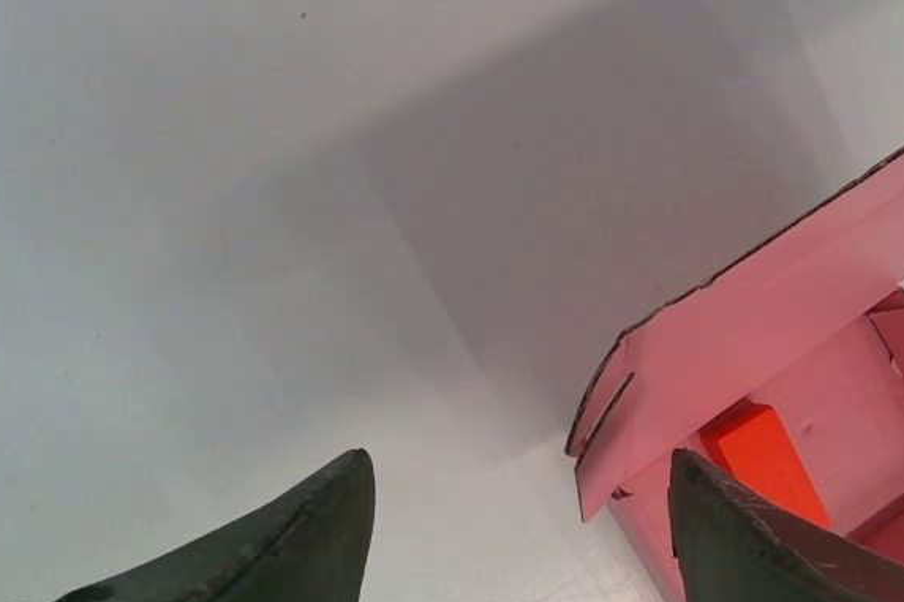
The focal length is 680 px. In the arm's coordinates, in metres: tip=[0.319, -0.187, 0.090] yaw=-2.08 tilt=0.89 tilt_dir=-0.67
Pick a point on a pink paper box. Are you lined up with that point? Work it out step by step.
Pink paper box: at (888, 402)
Where the gripper would land if lowered straight down: (476, 434)
Error right in the picture ≈ 0.157 m
Error up in the picture ≈ 0.008 m
Picture right, in the arm's axes = (cos(yaw), sin(yaw)) = (cos(-2.08), sin(-2.08)) = (-0.487, -0.873)
Picture up, in the arm's axes = (-sin(yaw), cos(yaw)) = (0.873, -0.487)
Move = error right × picture right + error up × picture up = 0.157 × (-0.487, -0.873) + 0.008 × (0.873, -0.487) = (-0.069, -0.141) m
New position = tip + move = (0.319, -0.187) + (-0.069, -0.141) = (0.250, -0.328) m
Distance to move = √((-0.069)² + (-0.141)²) = 0.157 m
Lined up (within 0.02 m)? 0.157 ≥ 0.02, so no
